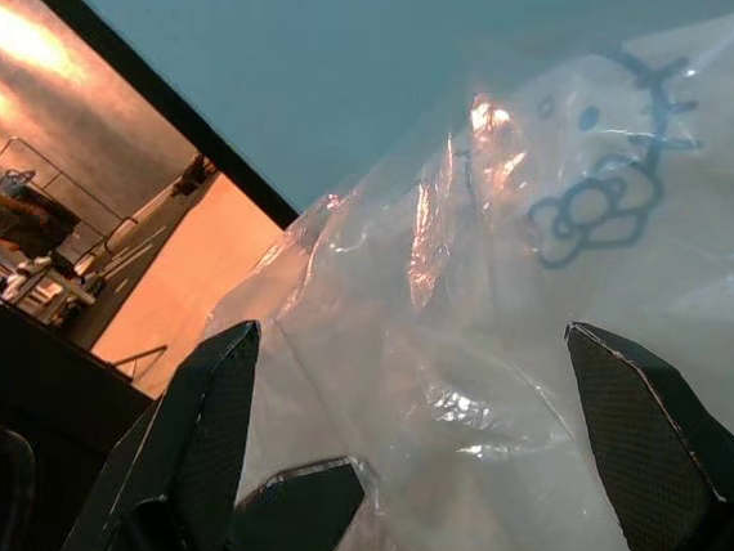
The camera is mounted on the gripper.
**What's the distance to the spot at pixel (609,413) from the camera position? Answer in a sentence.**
It's roughly 9.3 centimeters from the lens.

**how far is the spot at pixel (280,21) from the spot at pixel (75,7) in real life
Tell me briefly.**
13.9 centimeters

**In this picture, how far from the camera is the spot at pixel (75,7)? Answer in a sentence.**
The spot at pixel (75,7) sits about 34.6 centimeters away.

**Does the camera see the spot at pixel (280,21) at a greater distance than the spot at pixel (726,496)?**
yes

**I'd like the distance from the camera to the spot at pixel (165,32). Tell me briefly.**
36.2 centimeters.

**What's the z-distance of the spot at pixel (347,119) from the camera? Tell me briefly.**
Roughly 36.6 centimeters from the viewpoint.

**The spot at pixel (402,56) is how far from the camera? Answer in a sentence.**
That's 33.0 centimeters.

